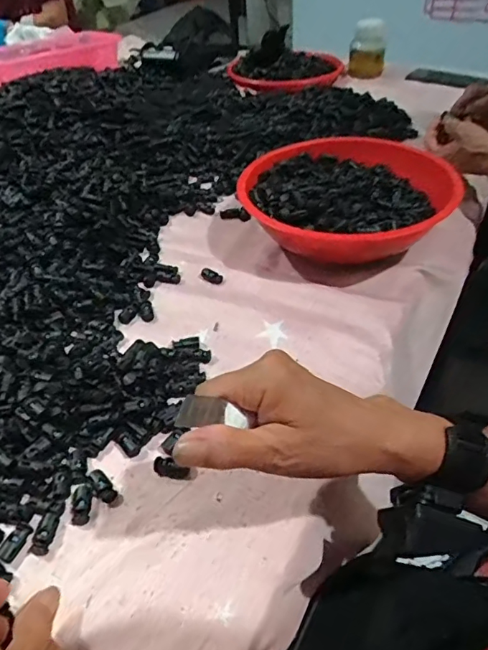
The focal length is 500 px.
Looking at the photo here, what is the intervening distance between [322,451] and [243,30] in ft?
9.11

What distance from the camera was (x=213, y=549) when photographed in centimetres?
35.3

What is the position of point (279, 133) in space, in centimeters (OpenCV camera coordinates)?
(5.1, -27.3, 71.7)

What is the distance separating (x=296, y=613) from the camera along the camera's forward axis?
372 millimetres

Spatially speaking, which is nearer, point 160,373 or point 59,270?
point 160,373

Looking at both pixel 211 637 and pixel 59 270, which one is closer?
pixel 211 637

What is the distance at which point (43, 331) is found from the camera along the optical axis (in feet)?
1.65

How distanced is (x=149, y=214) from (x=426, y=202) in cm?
34.4

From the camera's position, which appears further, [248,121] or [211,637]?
[248,121]

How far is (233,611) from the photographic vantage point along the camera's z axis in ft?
1.05

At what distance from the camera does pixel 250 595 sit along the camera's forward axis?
32.8 centimetres

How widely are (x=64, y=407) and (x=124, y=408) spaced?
0.05 meters

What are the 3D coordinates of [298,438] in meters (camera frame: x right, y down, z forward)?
(0.031, 0.064, 0.283)

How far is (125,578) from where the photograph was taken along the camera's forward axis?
0.34 m

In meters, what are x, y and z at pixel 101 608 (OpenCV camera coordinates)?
(-0.093, 0.184, 0.327)

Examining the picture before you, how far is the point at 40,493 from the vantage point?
383 mm

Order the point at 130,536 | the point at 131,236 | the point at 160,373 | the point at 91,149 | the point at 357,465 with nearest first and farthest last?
the point at 357,465
the point at 130,536
the point at 160,373
the point at 131,236
the point at 91,149

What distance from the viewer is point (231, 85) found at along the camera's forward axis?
102.2cm

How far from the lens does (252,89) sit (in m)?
0.96

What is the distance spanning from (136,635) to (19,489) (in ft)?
0.46

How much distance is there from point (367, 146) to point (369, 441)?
0.46m

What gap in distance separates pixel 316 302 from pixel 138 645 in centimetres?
34.0

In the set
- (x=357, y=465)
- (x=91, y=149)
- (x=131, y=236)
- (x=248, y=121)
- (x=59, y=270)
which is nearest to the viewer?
(x=357, y=465)
